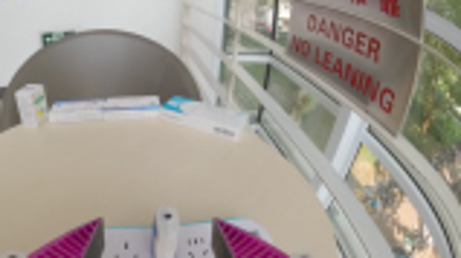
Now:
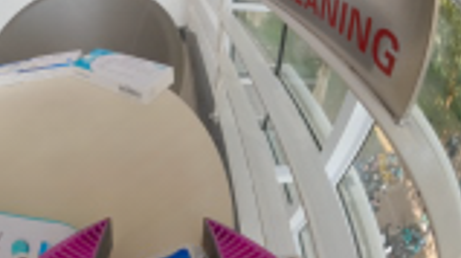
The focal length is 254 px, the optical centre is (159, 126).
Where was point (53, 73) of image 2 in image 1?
[139, 114]
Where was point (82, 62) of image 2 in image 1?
[170, 106]
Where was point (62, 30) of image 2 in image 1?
[84, 73]
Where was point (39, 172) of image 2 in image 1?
[181, 193]
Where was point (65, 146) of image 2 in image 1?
[192, 172]
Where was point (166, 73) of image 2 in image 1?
[244, 119]
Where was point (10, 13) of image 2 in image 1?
[5, 49]
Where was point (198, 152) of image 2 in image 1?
[286, 170]
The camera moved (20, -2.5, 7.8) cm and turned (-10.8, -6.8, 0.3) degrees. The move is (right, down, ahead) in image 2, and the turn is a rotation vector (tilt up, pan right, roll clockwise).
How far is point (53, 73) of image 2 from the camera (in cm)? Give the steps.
Match in image 1: (139, 114)
Lens distortion: too large to triangulate
Estimated depth ≈ 40.1 cm
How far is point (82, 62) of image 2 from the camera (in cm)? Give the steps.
Match in image 1: (170, 106)
Lens distortion: too large to triangulate
Estimated depth ≈ 38.3 cm
